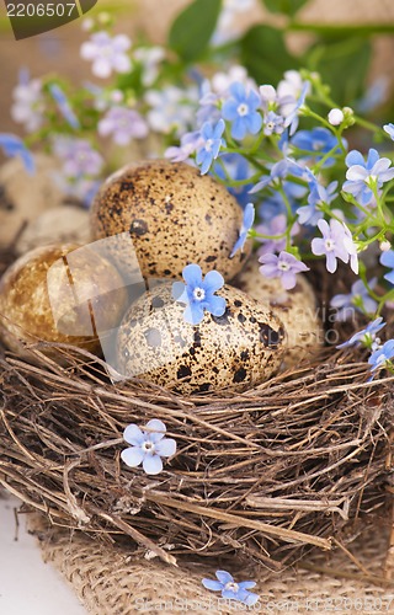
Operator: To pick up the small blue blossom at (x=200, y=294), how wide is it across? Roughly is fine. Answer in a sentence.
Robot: To fit around the small blue blossom at (x=200, y=294), the fingers should spread 11 mm.
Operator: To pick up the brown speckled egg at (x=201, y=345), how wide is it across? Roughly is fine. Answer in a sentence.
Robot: To fit around the brown speckled egg at (x=201, y=345), the fingers should spread 21 mm.
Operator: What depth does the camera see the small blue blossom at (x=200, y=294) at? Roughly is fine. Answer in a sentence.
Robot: The small blue blossom at (x=200, y=294) lies at roughly 233 mm from the camera.
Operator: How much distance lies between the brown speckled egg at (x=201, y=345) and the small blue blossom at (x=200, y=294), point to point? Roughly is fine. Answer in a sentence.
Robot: The segment joining the brown speckled egg at (x=201, y=345) and the small blue blossom at (x=200, y=294) has a length of 11 mm.
